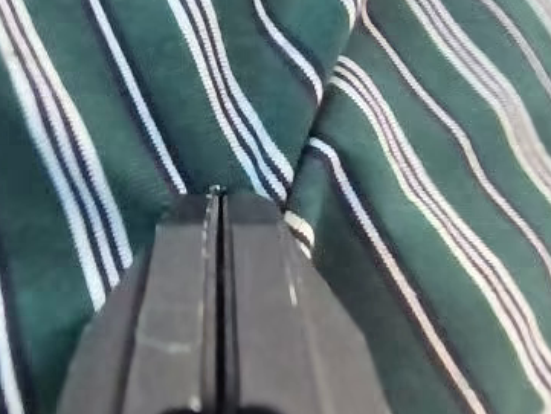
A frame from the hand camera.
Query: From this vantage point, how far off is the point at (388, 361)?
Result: It's roughly 10.8 cm from the lens.
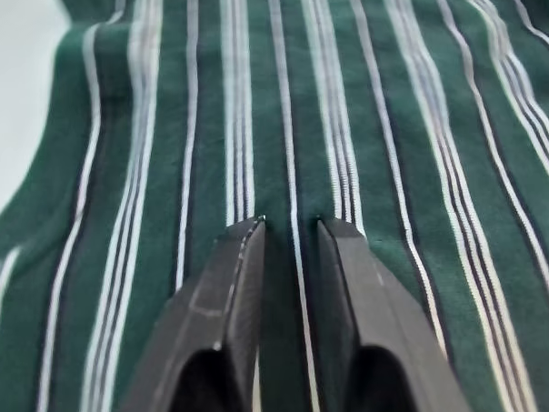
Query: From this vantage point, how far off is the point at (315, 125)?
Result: It's roughly 12.5 cm from the lens.
